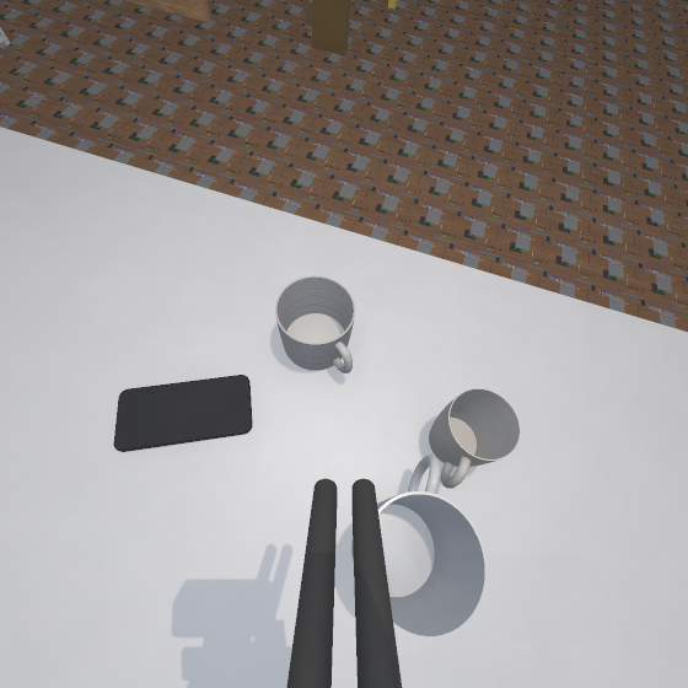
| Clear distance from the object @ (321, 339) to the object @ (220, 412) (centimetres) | 6 centimetres |
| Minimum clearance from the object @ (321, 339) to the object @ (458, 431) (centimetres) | 11 centimetres |
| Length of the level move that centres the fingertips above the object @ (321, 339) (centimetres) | 21 centimetres |
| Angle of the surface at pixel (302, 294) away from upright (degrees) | 1 deg |
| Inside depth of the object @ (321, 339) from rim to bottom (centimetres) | 8 centimetres |
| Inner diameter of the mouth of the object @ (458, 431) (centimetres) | 7 centimetres |
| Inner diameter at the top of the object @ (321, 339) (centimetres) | 9 centimetres |
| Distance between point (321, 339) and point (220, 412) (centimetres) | 15 centimetres |
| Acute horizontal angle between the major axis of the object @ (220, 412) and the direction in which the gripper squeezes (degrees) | 9 deg |
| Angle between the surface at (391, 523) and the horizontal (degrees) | 0 deg |
